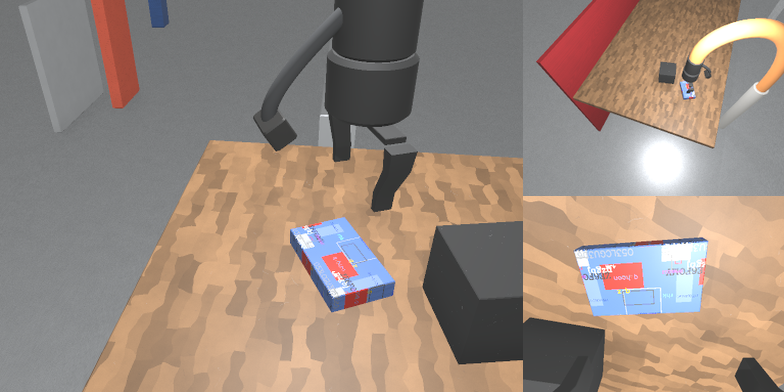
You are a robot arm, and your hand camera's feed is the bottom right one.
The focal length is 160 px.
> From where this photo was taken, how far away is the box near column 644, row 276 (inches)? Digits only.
6.0
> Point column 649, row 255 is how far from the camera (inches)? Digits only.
5.7
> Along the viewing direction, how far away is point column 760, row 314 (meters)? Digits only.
0.196
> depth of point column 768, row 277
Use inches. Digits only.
6.9
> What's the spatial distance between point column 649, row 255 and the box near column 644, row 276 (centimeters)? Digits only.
2.0
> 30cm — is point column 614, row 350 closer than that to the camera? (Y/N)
Y
